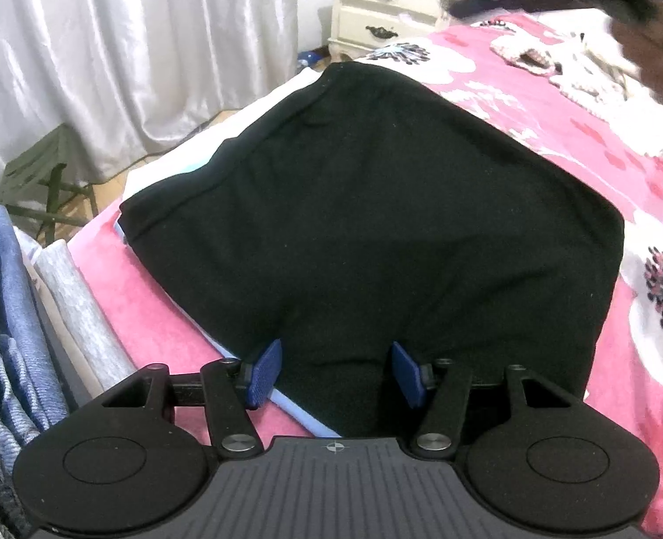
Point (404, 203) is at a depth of 17.9 centimetres.
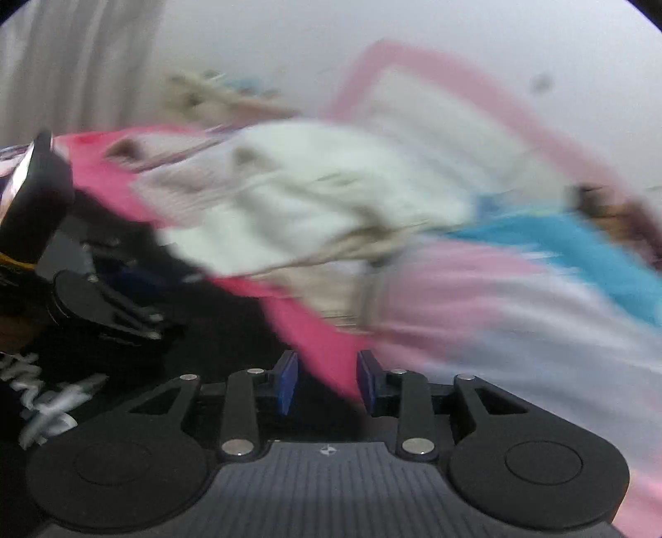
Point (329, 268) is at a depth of 39.5 centimetres.
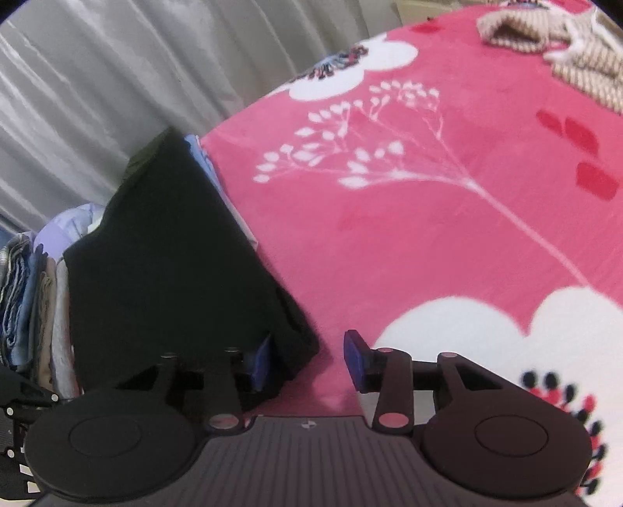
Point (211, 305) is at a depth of 19.5 centimetres.
